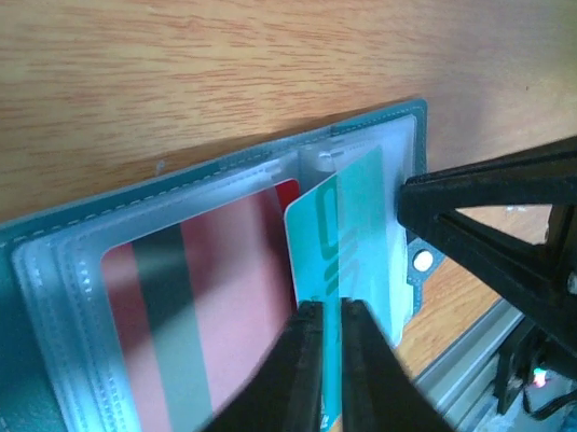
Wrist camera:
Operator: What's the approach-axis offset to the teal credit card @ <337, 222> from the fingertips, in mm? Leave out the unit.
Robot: 37
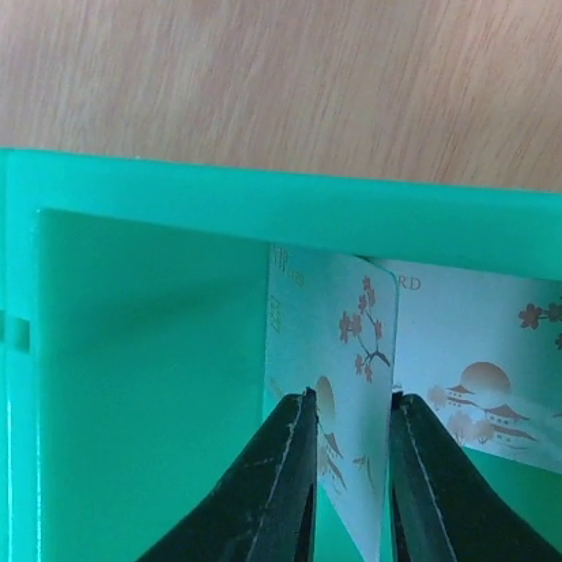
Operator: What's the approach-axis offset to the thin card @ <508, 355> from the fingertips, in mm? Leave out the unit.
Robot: 38
